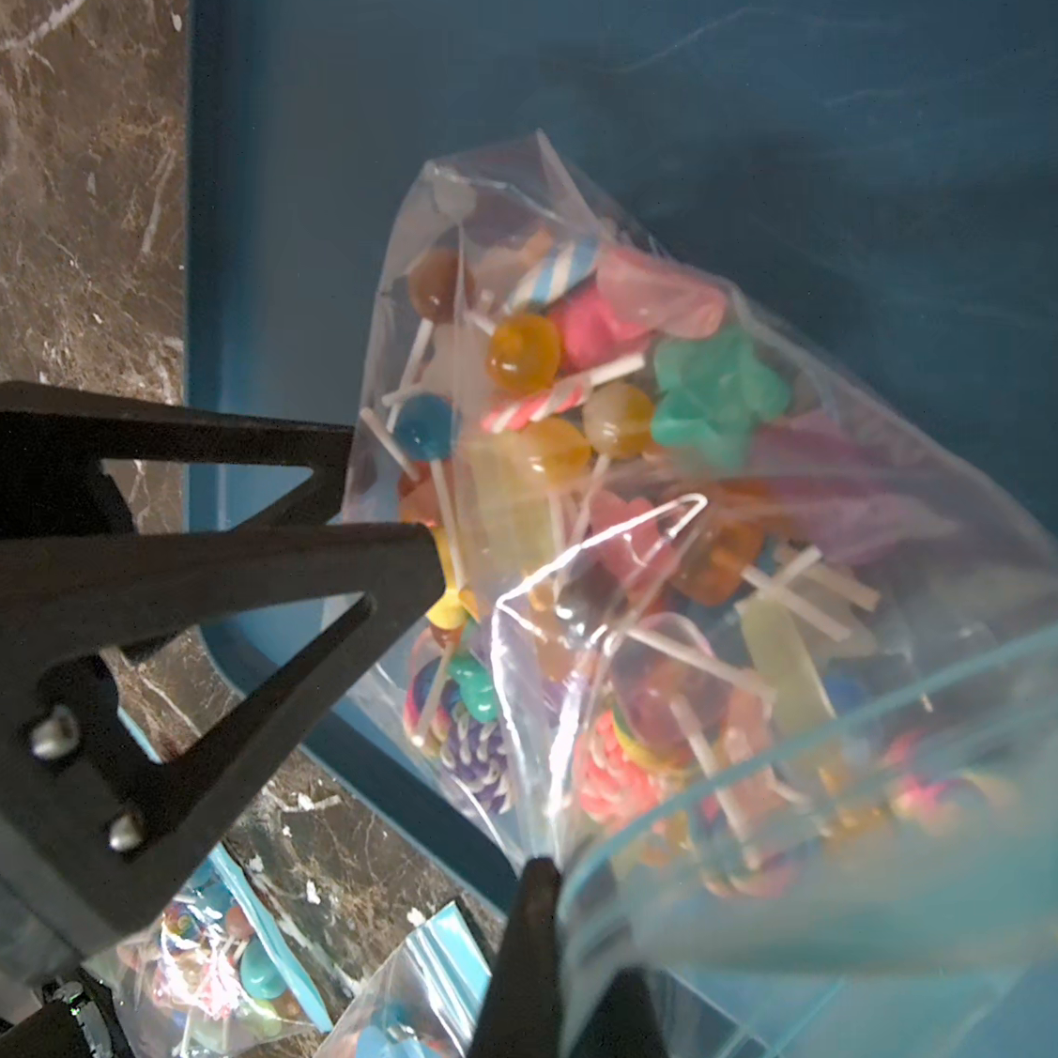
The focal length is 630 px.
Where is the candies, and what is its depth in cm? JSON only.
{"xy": [603, 427], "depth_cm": 10.6}
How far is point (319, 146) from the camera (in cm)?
17.7
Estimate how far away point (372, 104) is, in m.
0.165
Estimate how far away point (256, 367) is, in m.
0.210
